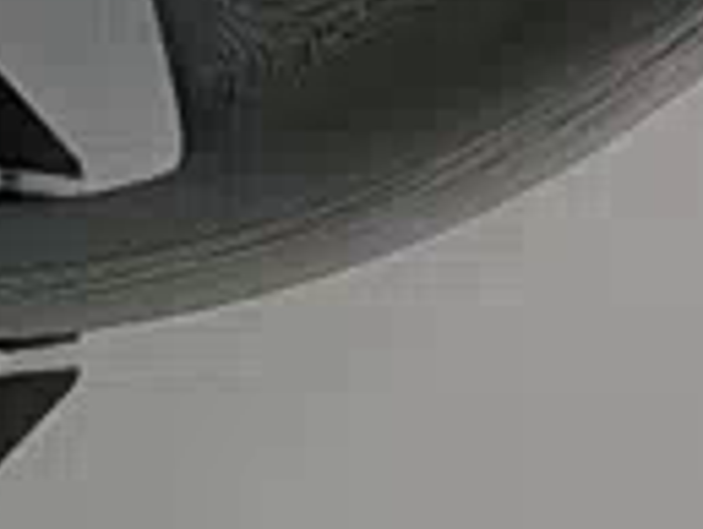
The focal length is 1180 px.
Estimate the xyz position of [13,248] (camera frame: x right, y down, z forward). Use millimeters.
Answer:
(-33, -2, 124)

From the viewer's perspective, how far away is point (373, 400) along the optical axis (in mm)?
231

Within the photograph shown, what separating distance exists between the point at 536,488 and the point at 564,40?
12.5 cm

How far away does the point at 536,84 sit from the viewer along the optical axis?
0.12m

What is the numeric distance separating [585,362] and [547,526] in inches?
1.32

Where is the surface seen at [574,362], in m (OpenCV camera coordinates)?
(0.044, 0.019, 0.227)

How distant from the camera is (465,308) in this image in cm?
22.8

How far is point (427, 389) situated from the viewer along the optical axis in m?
0.23

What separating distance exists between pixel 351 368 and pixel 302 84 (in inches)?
3.77

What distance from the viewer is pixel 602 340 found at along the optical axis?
22.6 cm

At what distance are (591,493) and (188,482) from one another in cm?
7.8

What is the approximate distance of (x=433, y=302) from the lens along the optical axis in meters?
0.23

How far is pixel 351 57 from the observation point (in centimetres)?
14.4

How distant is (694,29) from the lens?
120 mm

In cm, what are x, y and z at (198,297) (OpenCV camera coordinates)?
(-1.5, 0.3, 12.7)

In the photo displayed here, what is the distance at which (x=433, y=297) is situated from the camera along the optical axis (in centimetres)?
22.8
